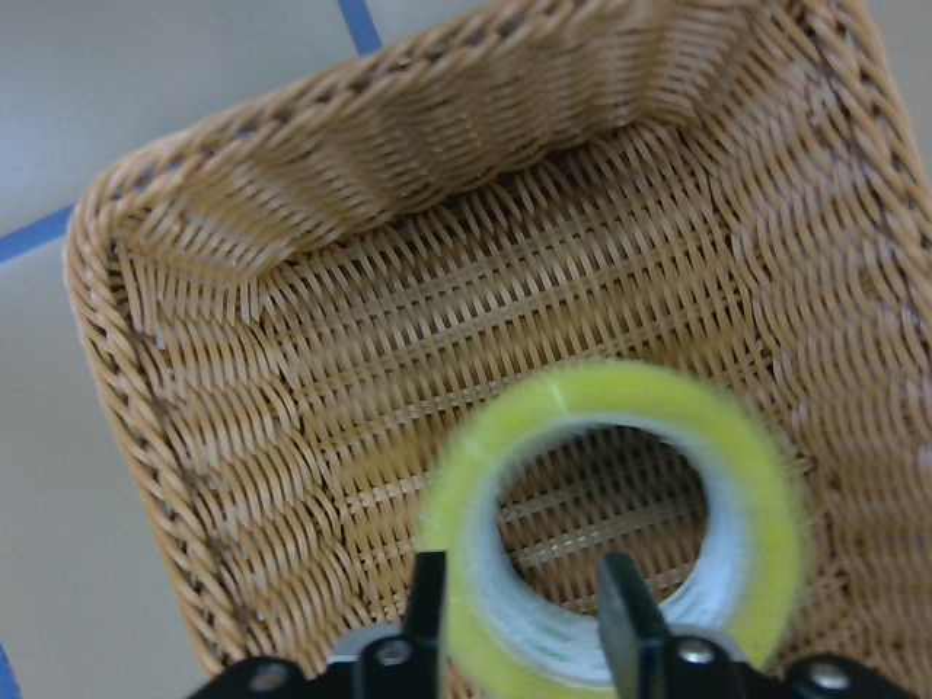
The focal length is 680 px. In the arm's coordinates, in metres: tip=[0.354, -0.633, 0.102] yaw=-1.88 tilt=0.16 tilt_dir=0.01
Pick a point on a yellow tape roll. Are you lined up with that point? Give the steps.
Yellow tape roll: pixel (516, 644)
Spot straight below the gripper: (517, 512)
Gap right in the image ≈ -0.002 m
Gap up in the image ≈ -0.030 m
Image right, in the arm's axes = (cos(yaw), sin(yaw)) = (cos(-1.88), sin(-1.88)) = (-0.304, -0.953)
Image up, in the arm's axes = (-sin(yaw), cos(yaw)) = (0.953, -0.304)
Move = gap right * image right + gap up * image up = -0.002 * (-0.304, -0.953) + (-0.030) * (0.953, -0.304) = (-0.028, 0.011) m
Target = tip + move = (0.354, -0.633) + (-0.028, 0.011) = (0.326, -0.622) m
Length of the move = sqrt((-0.028)^2 + 0.011^2) = 0.030 m
Lined up (within 0.02 m)? 0.030 >= 0.02, so no
